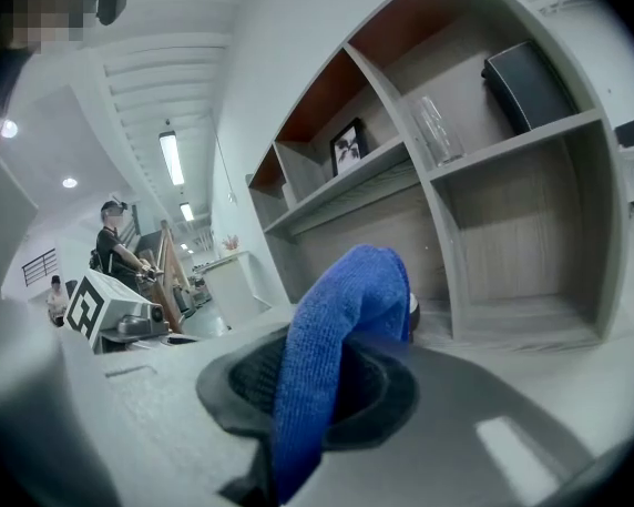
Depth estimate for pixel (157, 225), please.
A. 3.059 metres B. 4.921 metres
A
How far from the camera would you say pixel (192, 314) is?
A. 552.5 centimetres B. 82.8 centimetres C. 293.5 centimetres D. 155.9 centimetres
C
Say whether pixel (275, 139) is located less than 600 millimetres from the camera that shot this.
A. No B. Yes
B
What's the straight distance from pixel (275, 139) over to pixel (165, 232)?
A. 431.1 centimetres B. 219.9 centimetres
A
